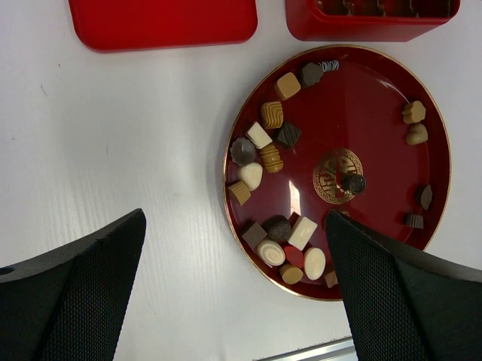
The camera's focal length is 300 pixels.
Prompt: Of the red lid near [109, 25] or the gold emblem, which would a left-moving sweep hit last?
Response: the red lid

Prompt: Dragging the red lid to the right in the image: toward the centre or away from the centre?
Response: toward the centre

